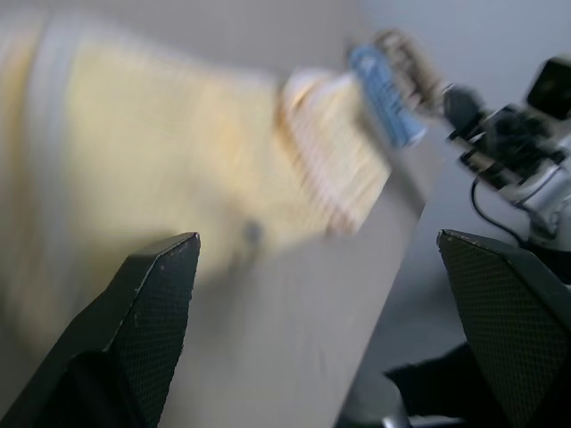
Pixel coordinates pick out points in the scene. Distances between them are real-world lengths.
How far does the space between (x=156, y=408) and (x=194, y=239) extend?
4.3cm

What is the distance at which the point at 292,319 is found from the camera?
18.1 centimetres

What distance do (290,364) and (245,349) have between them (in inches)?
1.22

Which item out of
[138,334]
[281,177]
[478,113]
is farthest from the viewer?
[478,113]

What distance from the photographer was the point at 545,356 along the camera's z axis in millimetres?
61

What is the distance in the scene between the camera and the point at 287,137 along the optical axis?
23.3 centimetres

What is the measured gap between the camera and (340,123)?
30.8 cm

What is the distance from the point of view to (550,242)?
0.370m

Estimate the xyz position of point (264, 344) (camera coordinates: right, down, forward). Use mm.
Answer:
(-10, 59, 159)

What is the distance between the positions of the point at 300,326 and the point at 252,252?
4.8cm

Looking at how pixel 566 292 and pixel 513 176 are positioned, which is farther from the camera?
pixel 513 176

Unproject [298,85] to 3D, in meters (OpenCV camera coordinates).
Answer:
(0.010, -0.101, 0.268)

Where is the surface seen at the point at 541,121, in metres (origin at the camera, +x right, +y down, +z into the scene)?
(0.206, -0.076, 0.278)

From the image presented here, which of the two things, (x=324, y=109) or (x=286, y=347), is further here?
(x=324, y=109)

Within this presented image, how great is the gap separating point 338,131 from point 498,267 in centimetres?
24.0

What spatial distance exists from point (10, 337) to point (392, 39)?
531mm

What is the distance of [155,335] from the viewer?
2.72 inches

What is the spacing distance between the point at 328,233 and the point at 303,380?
0.105 metres

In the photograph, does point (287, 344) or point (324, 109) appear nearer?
point (287, 344)

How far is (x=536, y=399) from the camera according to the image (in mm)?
63

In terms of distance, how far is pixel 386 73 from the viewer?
493 mm

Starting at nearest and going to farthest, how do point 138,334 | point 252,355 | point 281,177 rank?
point 138,334 < point 252,355 < point 281,177

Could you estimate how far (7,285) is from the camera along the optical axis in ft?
0.274
